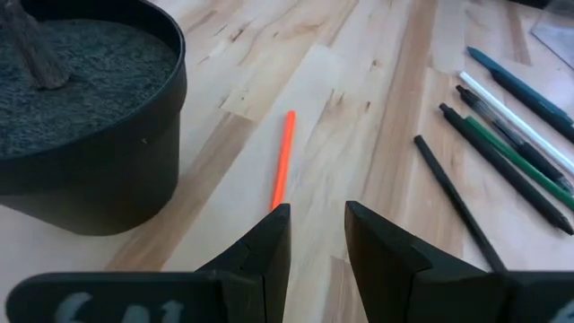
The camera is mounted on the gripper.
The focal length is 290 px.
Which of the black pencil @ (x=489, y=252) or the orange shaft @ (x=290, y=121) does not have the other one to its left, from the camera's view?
the orange shaft
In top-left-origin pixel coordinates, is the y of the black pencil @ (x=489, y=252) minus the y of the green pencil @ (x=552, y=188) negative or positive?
positive
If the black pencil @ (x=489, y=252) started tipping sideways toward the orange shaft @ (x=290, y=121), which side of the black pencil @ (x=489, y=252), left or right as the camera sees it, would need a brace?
left
